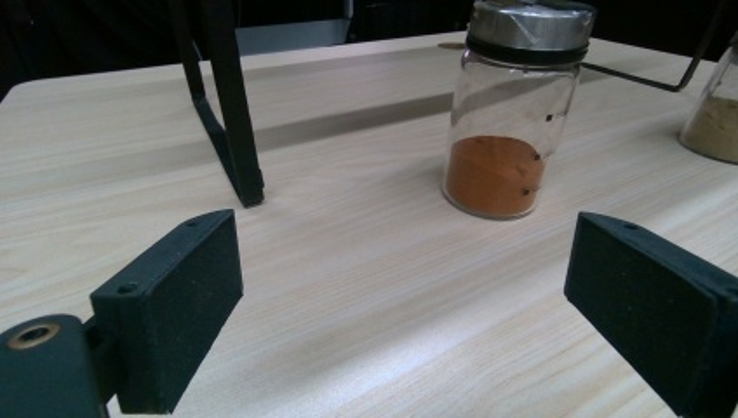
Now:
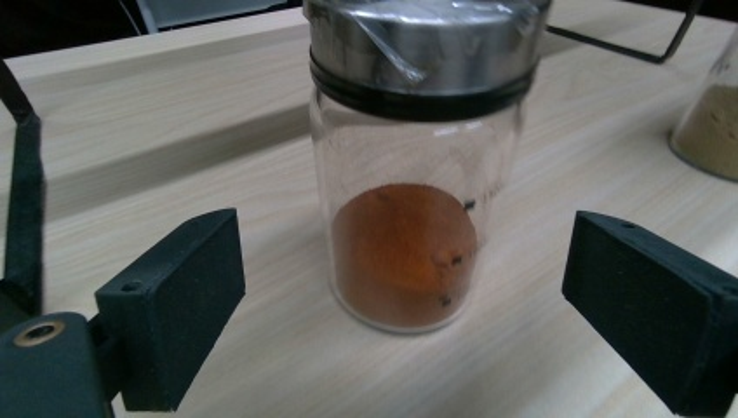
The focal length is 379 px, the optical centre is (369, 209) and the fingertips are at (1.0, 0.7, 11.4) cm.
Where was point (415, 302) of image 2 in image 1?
[505, 190]
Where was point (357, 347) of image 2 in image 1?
[466, 223]
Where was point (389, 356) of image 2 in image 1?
[487, 227]
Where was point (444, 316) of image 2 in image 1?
[521, 209]
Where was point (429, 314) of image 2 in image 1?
[512, 202]
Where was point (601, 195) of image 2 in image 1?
[624, 164]
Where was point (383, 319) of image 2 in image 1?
[483, 206]
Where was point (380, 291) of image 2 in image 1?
[483, 182]
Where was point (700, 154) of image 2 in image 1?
[700, 143]
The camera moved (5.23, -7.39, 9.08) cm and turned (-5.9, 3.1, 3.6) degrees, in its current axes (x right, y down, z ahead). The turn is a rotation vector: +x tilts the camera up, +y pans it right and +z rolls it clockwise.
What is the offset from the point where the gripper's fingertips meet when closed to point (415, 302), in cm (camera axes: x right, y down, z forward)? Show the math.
In image 1: (505, 190)
Lens distortion: small
With the camera's turn undone = (505, 190) rotated by (5.9, -3.1, -3.6) degrees = (481, 143)
Shift in y = 143 - 302 = -159 px
Pixels from centre = 143 - 209 = -66 px
Depth = (focal length * move down - pixels from centre * move ahead) / shift = (379 * (-7.39) - (-66) * 9.08) / (-159) = (-2800.81 - (-599.28)) / (-159) = -2201.53 / (-159) = 13.8 cm
Right of the camera = (x - centre x) * depth / focal length = (415 - 369) * 13.8 / 379 = 1.7 cm
Down from the camera = (y - centre y) * depth / focal length = (302 - 209) * 13.8 / 379 = 3.4 cm
Offset = (right, down, depth) - fingertips = (1.7, 3.4, 13.8) - (1.0, 0.7, 11.4) = (0.7, 2.7, 2.4) cm
Between the fingers? no
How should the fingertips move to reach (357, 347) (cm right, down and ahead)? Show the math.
In image 1: (466, 223)
Lens distortion: small
With the camera's turn undone = (466, 223) rotated by (5.9, -3.1, -3.6) degrees = (444, 179)
Shift in y = 179 - 347 = -168 px
Pixels from centre = 179 - 209 = -30 px
Depth = (focal length * move down - pixels from centre * move ahead) / shift = (379 * (-7.39) - (-30) * 9.08) / (-168) = (-2800.81 - (-272.4)) / (-168) = -2528.41 / (-168) = 15.1 cm
Right of the camera = (x - centre x) * depth / focal length = (357 - 369) * 15.1 / 379 = -0.5 cm
Down from the camera = (y - centre y) * depth / focal length = (347 - 209) * 15.1 / 379 = 5.5 cm
Offset = (right, down, depth) - fingertips = (-0.5, 5.5, 15.1) - (1.0, 0.7, 11.4) = (-1.5, 4.8, 3.7) cm
Between the fingers? no
